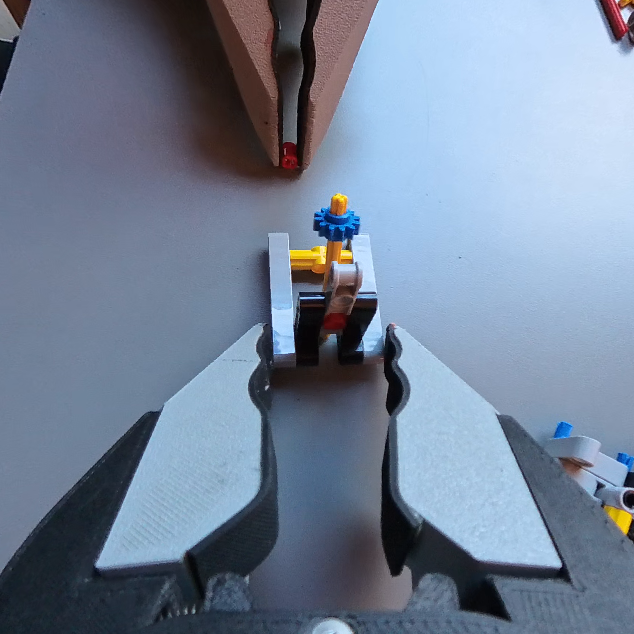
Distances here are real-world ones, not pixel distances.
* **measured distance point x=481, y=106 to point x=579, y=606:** 0.21 metres
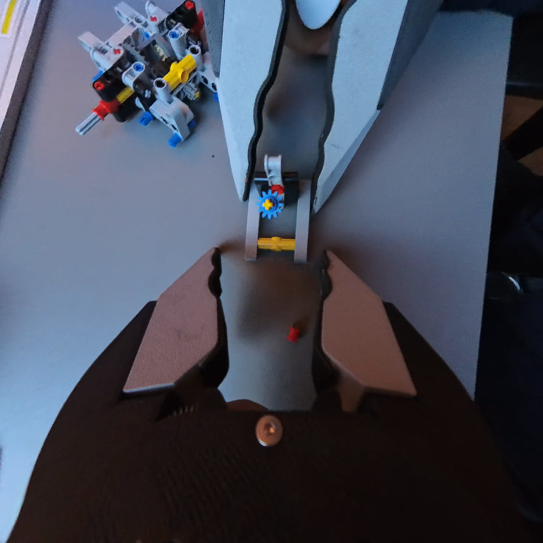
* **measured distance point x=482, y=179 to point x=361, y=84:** 0.13 metres
